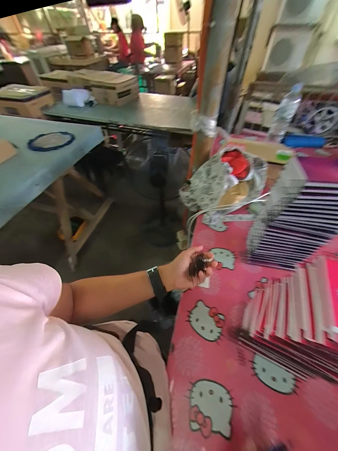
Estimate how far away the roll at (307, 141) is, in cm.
88.9
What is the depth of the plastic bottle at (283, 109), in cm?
83.3
